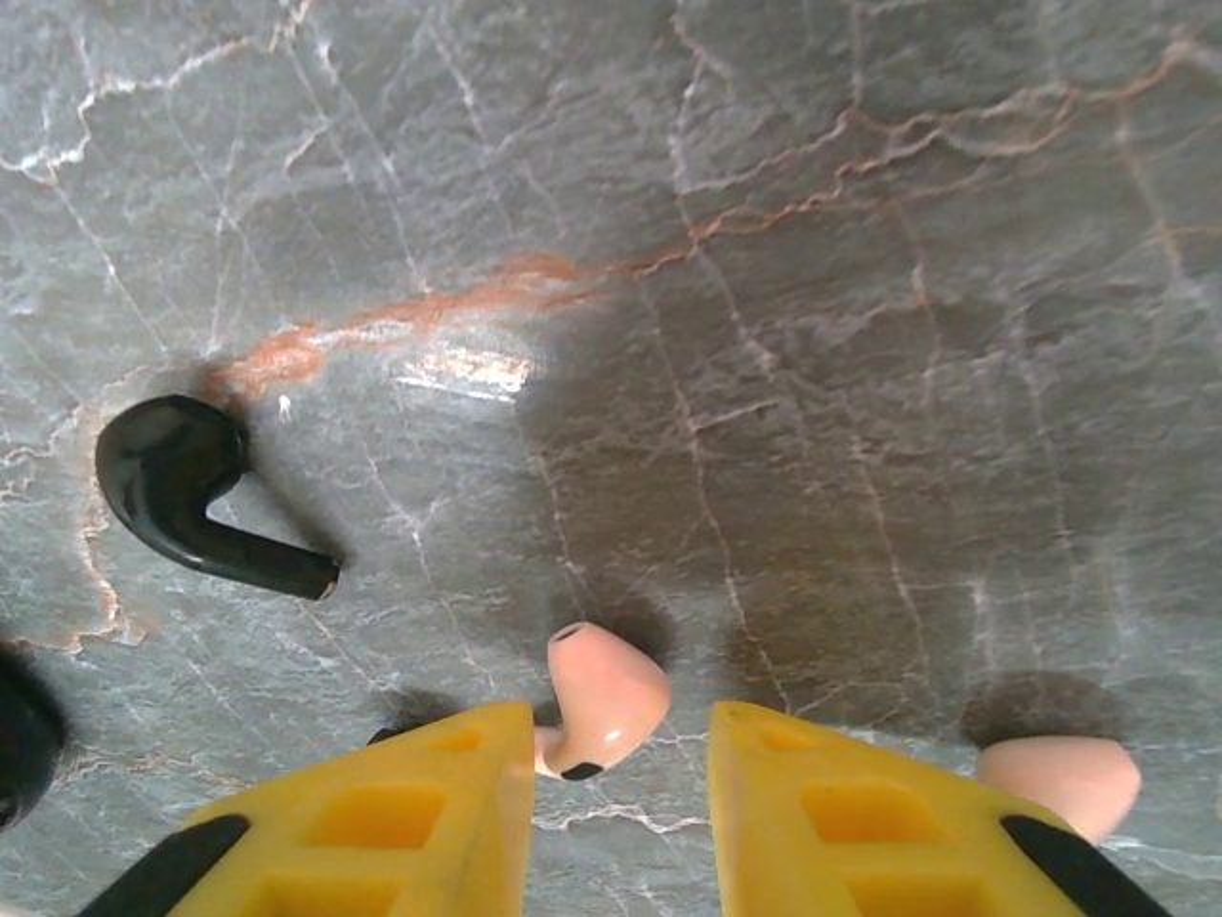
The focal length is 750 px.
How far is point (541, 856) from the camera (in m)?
0.127
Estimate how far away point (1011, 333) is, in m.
0.066
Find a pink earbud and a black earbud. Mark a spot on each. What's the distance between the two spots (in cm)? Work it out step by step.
Pink earbud: pixel (613, 692), depth: about 8.8 cm
Black earbud: pixel (172, 453), depth: about 8.8 cm
Gap in the image plane: about 6.0 cm
Depth gap = 8.8 - 8.8 = 0.0 cm
Total distance = sqrt(gap in the image plane^2 + depth gap^2) = sqrt(6.0^2 + 0.0^2) = 6.0 cm
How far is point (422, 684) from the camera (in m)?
0.111
